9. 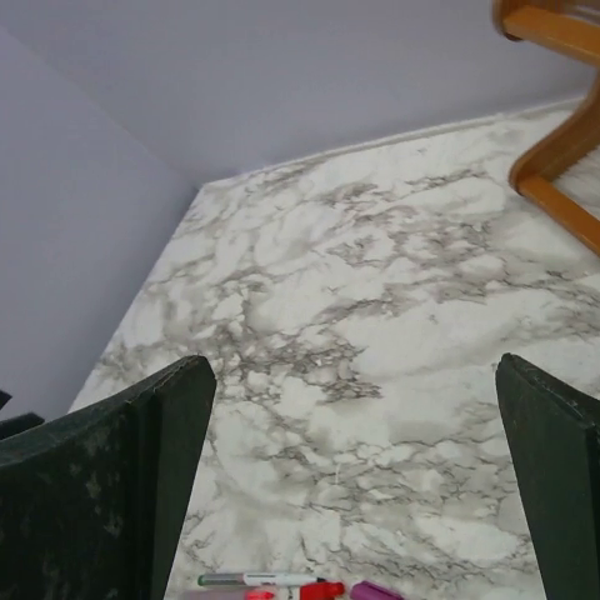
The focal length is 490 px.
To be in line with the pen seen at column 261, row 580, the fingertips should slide 8.2 cm left.
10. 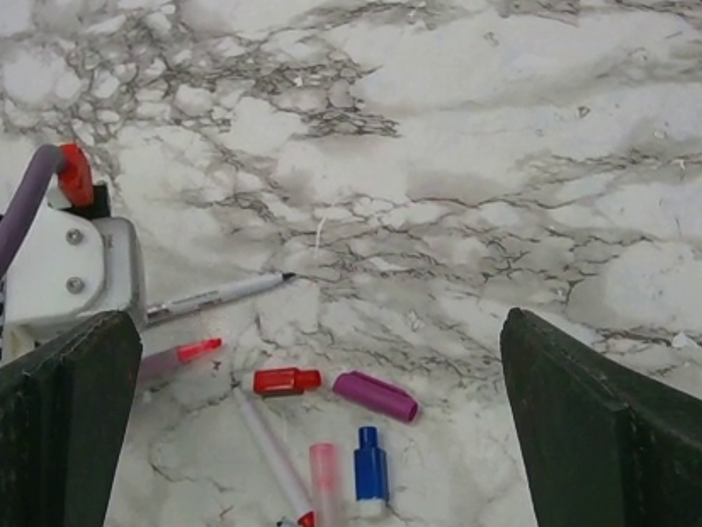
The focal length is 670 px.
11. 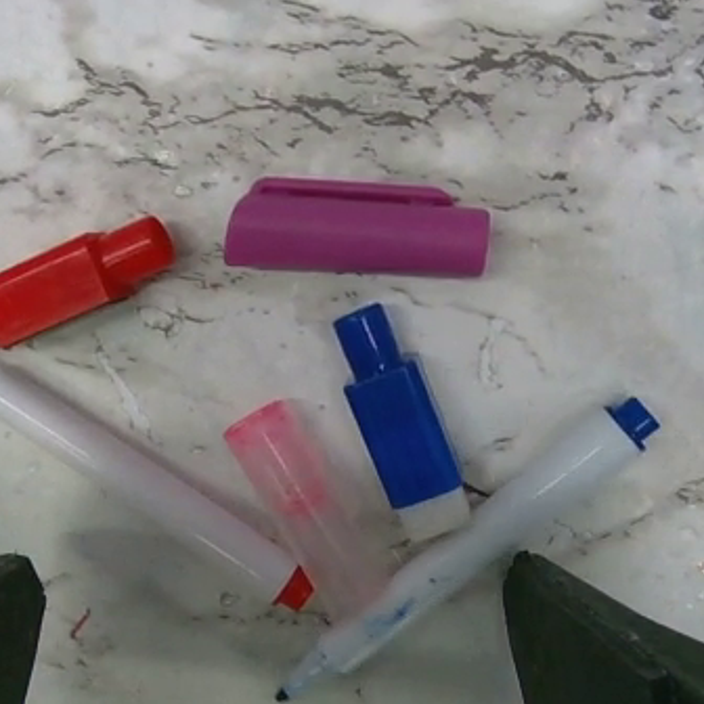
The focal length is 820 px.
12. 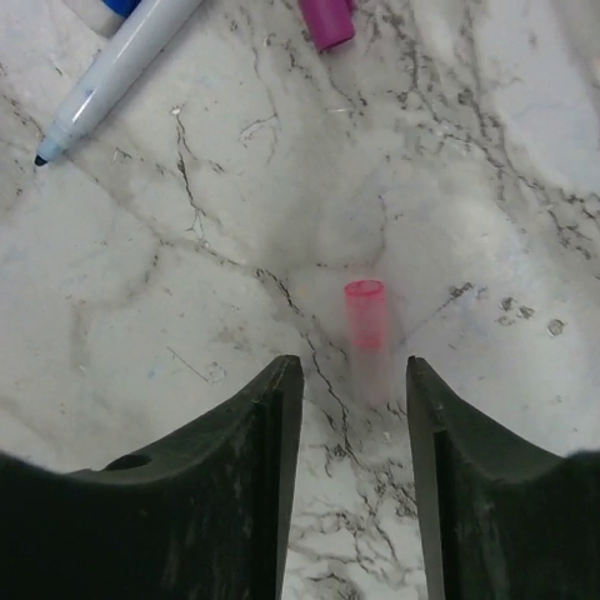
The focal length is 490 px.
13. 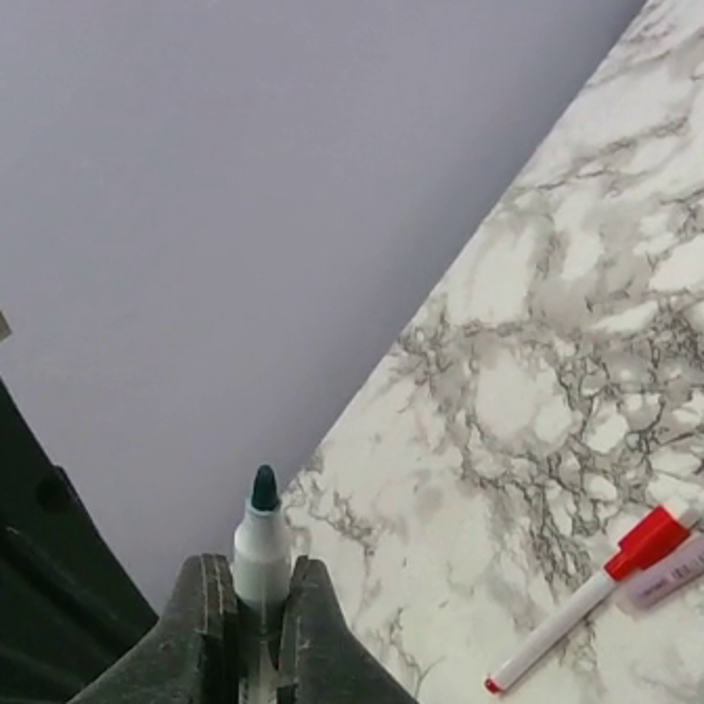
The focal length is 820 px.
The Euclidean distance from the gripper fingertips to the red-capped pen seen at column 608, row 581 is 22.2 cm.
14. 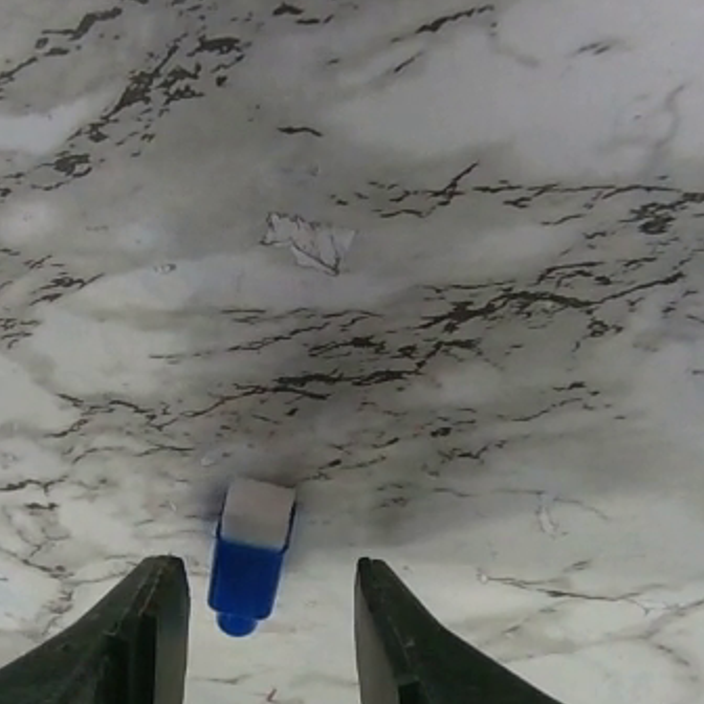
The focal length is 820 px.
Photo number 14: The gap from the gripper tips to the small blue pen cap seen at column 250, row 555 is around 0.5 cm.
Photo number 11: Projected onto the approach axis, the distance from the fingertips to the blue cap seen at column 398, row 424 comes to 1.4 cm.
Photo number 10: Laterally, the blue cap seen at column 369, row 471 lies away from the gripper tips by 1.9 cm right.
